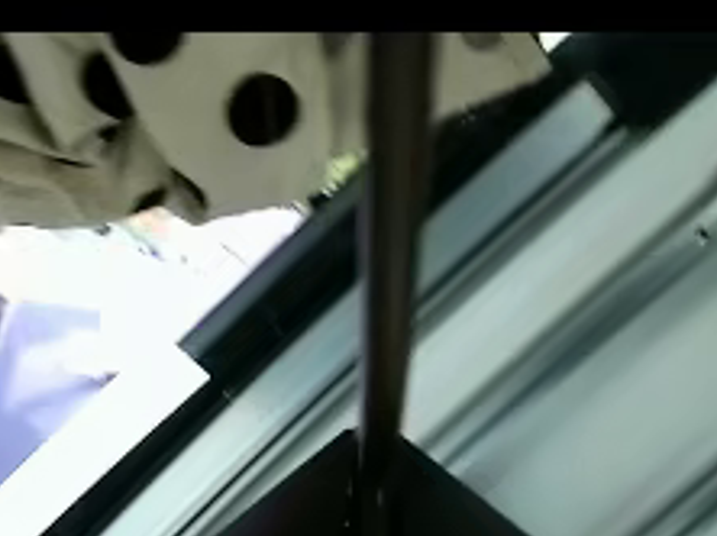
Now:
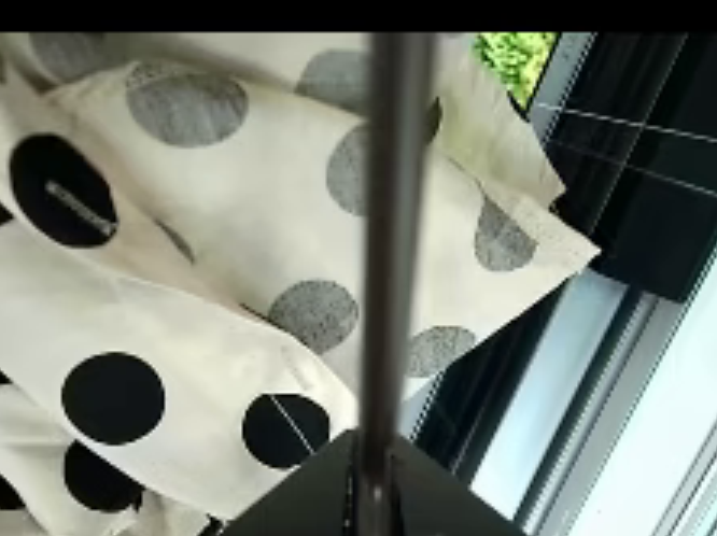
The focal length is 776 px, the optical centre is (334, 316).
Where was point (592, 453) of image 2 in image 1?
[502, 242]
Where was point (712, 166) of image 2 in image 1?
out of view
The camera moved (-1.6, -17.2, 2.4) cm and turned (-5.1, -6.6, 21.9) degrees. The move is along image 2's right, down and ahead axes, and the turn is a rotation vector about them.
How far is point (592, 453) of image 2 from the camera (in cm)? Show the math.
Match in image 1: (502, 242)
Lens distortion: small
Without the rotation = (502, 242) rotated by (5.1, 6.6, -21.9) degrees = (544, 92)
Shift in y = 92 - 453 = -361 px
Pixels from centre = 92 - 316 = -224 px
Depth = (focal length * move down - pixels from centre * move ahead) / shift = (776 * (-17.2) - (-224) * 2.4) / (-361) = (-13347.2 - (-537.6)) / (-361) = -12809.6 / (-361) = 35.5 cm
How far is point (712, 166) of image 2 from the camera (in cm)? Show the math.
Match in image 1: out of view, so can't triangulate
Depth by eye ≈ 28.7 cm
